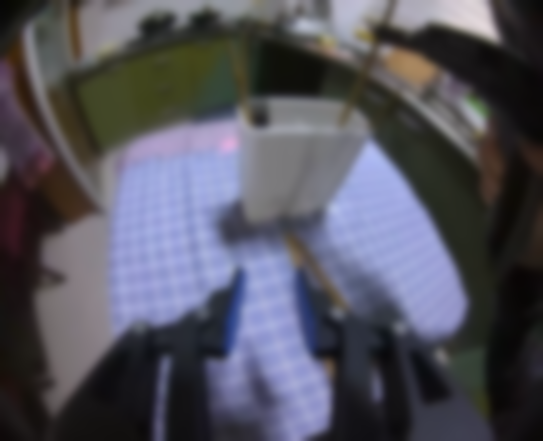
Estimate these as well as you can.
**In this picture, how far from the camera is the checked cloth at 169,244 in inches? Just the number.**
10.5

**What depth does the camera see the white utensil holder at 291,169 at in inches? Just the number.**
8.6

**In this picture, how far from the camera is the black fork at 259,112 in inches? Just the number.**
8.0

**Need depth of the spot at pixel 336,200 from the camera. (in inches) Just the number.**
13.4

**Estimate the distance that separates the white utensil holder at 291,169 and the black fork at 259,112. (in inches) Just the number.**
2.9

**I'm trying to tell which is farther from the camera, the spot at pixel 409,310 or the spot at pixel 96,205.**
spot at pixel 96,205

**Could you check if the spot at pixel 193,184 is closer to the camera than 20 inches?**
yes

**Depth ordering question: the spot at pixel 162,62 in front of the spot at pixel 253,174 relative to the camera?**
no

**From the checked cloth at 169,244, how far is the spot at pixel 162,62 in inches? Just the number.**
58.3

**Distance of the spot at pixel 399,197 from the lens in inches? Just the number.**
14.7

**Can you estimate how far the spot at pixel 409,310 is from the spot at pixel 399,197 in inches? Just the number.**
9.2

